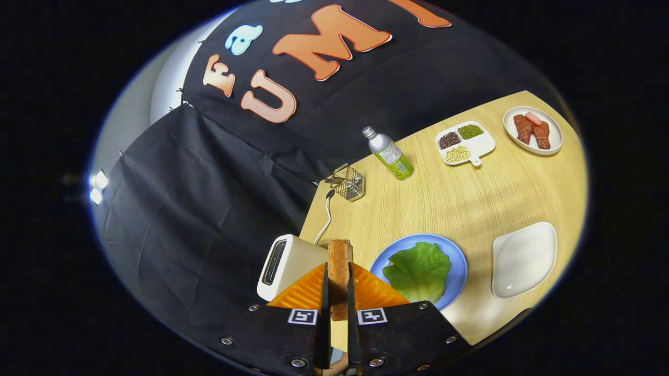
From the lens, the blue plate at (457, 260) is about 8.6 in away.
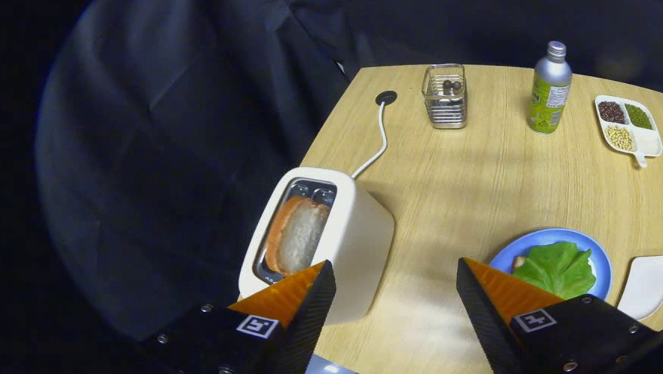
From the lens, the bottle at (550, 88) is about 8.7 in away.
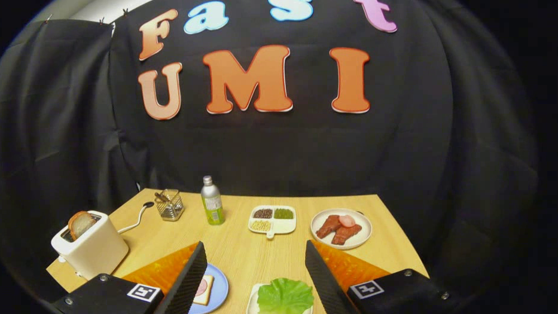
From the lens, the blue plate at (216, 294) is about 12.8 in away.
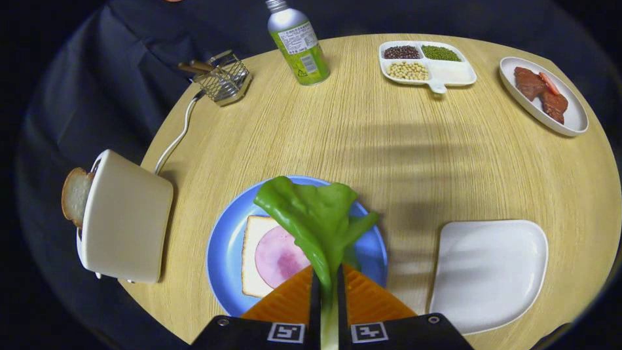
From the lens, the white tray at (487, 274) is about 5.2 in away.
